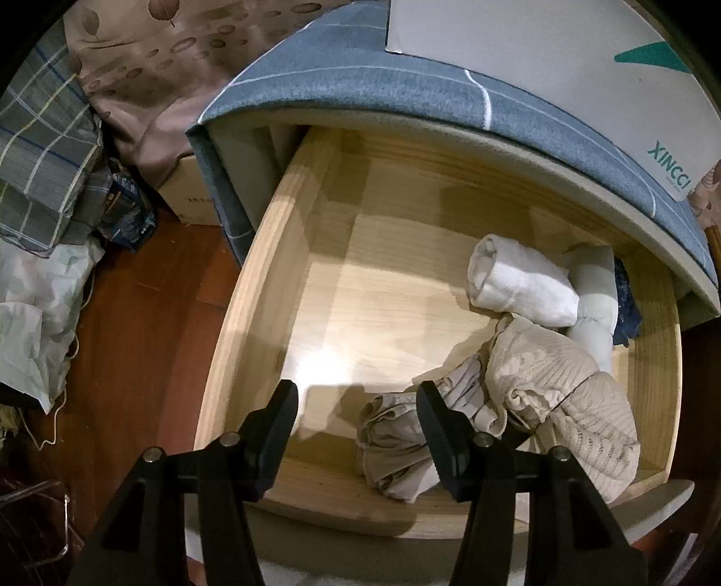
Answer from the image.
Operator: Of the drawer at [253, 289] and the spot at [333, 322], is the latter farther from the camera? (Y/N)
Robot: Y
Operator: How far is the spot at [365, 141] from where the picture was taken? Roughly is fine.
Robot: The depth is 24 cm.
Operator: The spot at [165, 439] or the spot at [324, 443], farther from camera?
Robot: I think the spot at [165, 439].
Operator: The spot at [402, 447] is how far from the camera? Roughly is fine.
Robot: Looks like 14 cm.
Operator: How far does the spot at [234, 336] lie from the point of view of this shot? Roughly is fine.
Robot: Approximately 13 cm.
Operator: how far away is the spot at [359, 170] from the camera in this shot
Roughly is fine.
Robot: I'd say 26 cm.
Operator: How far are the drawer at [253, 289] and the spot at [165, 439] from each other? Roughly is fine.
Robot: 58 cm
Operator: Can you measure the spot at [333, 322] to the spot at [359, 170]? Roughly is fine.
Robot: Straight line: 16 cm.
